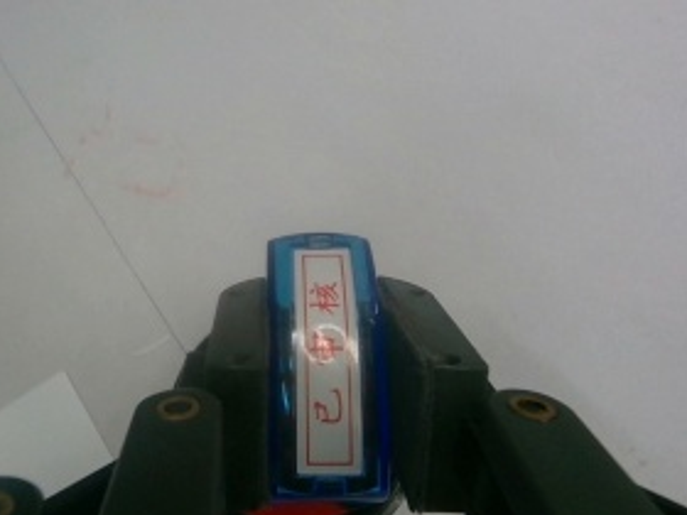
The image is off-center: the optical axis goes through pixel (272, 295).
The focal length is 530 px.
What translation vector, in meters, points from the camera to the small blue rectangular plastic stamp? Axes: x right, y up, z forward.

0.010, -0.021, 0.088

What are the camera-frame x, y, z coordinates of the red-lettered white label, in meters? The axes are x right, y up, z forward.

0.009, 0.003, 0.096

